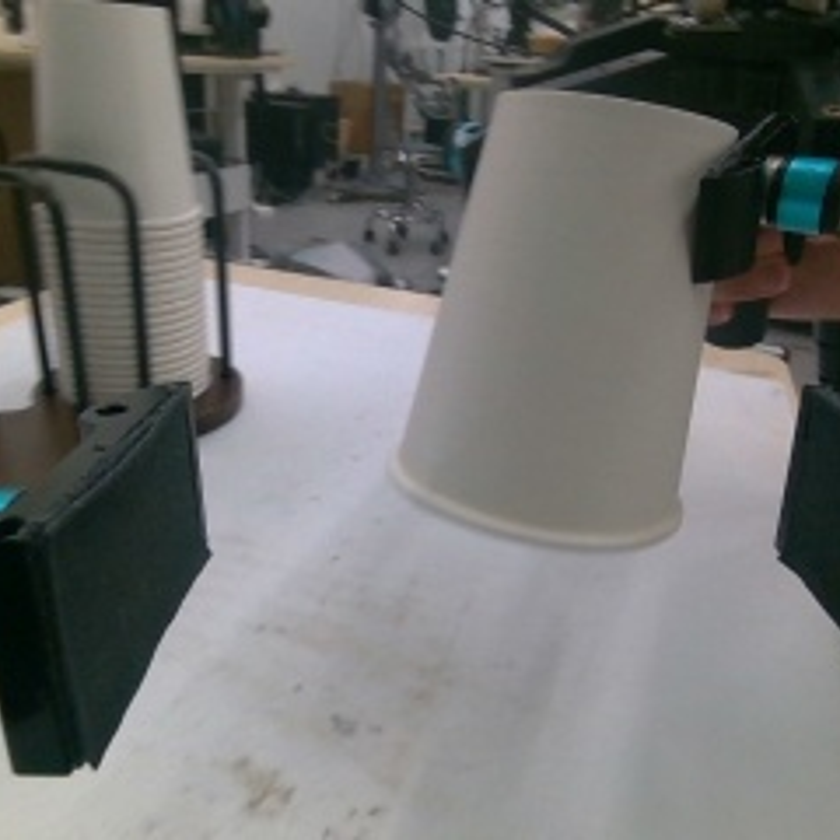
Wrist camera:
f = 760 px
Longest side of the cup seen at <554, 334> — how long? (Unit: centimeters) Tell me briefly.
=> Measured end to end, the cup seen at <554, 334> is approximately 9.2 cm.
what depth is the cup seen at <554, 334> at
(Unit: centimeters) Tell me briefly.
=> The distance between the lens and the cup seen at <554, 334> is 16.0 cm.
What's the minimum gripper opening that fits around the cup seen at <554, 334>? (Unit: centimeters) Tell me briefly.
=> The span of the cup seen at <554, 334> from edge to edge is 5.9 cm.
